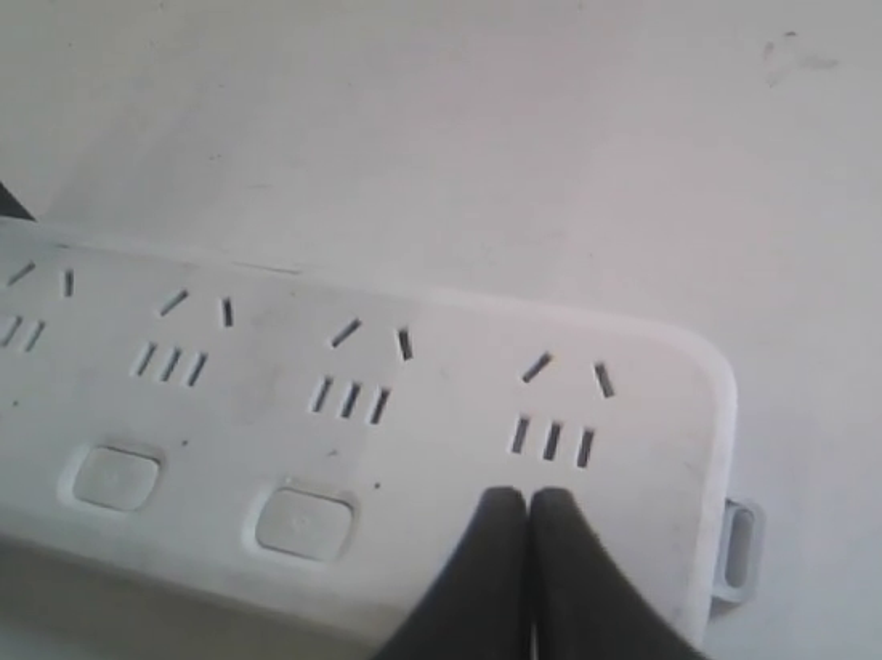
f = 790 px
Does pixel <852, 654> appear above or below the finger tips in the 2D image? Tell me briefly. Pixel <852, 654> appears below the finger tips in the 2D image.
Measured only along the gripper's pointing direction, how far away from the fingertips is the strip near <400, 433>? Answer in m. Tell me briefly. About 0.025 meters.
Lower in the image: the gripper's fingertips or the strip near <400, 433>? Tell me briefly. The gripper's fingertips are lower in the image.
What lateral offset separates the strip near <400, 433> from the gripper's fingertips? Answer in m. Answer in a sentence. It's 0.019 meters left.
